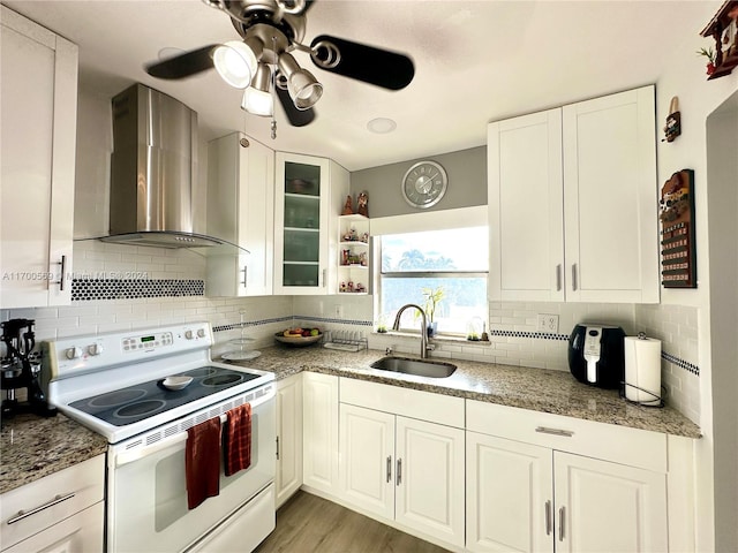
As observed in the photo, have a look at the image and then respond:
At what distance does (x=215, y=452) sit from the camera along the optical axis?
144cm

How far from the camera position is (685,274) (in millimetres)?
1222

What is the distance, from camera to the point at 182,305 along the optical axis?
2080 mm

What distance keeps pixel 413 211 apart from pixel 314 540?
7.51ft

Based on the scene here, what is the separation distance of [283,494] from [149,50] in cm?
247

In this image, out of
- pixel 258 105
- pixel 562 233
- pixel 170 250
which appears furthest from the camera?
pixel 170 250

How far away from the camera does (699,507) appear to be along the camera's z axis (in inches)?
46.6

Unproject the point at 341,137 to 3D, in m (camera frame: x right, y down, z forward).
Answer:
(-0.18, -0.95, 2.12)

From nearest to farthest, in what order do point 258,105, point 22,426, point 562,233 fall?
point 258,105 → point 22,426 → point 562,233

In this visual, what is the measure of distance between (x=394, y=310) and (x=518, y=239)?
118cm

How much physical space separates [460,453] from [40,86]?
8.10 feet

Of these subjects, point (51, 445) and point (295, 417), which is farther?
point (295, 417)

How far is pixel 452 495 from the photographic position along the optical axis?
1.67 metres

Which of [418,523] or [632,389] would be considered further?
[418,523]

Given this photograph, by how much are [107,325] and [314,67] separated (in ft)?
5.66

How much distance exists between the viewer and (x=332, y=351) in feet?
8.22

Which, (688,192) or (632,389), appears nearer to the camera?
(688,192)

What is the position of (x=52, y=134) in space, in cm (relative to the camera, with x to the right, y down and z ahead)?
(-125, -56, 123)

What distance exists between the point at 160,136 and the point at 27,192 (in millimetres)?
650

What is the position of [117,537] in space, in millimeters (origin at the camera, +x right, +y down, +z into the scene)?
(-932, 966, 1147)

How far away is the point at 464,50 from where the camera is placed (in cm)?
128

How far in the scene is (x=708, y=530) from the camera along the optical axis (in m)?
1.14

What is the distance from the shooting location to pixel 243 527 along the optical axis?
5.33 feet
